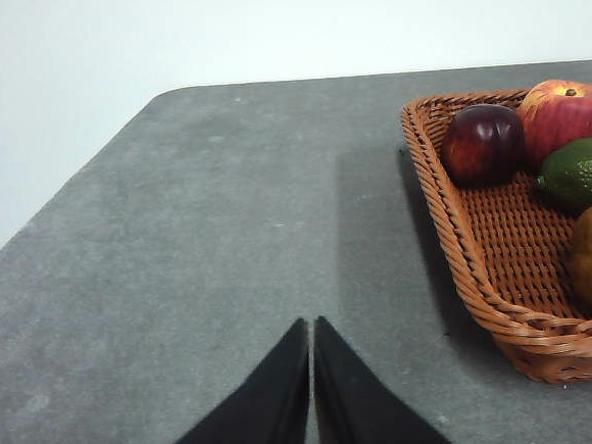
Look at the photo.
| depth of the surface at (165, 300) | 0.311 m |
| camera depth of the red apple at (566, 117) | 0.336 m |
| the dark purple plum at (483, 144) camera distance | 0.342 m |
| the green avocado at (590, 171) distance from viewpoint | 0.302 m |
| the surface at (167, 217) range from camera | 0.398 m |
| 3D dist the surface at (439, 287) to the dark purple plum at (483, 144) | 0.120 m |
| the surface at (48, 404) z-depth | 0.250 m |
